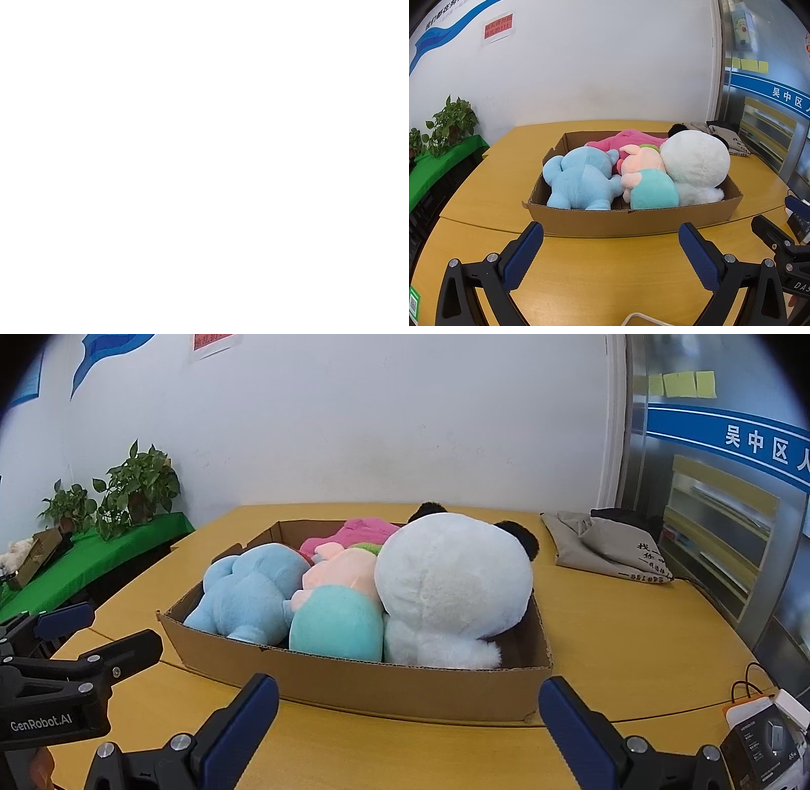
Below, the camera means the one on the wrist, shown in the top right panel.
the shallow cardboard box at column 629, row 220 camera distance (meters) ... 0.260
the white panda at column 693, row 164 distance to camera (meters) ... 0.279
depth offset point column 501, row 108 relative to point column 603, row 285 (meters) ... 0.671
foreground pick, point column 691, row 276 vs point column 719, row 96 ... point column 691, row 276
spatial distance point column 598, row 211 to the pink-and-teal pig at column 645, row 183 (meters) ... 0.098
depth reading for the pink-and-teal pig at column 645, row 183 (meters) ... 0.282
